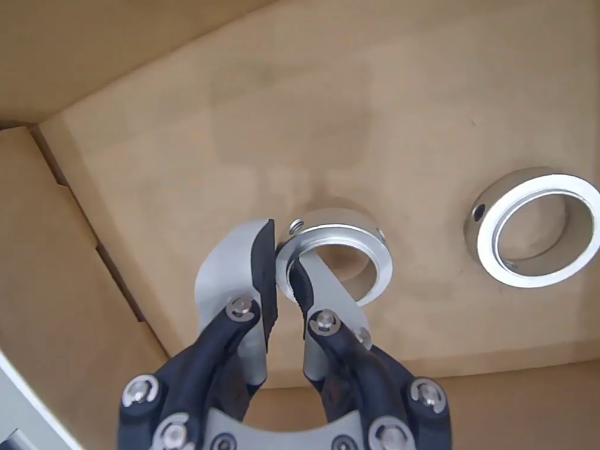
To pick up the metal flanged bushing at (579, 243), how wide is it across?
A) 53 centimeters B) 24 centimeters C) 11 centimeters D) 5 centimeters
=> D
What's the range from the camera to the metal flanged bushing at (579, 243)?
A) 21 centimeters B) 11 centimeters C) 6 centimeters
=> B
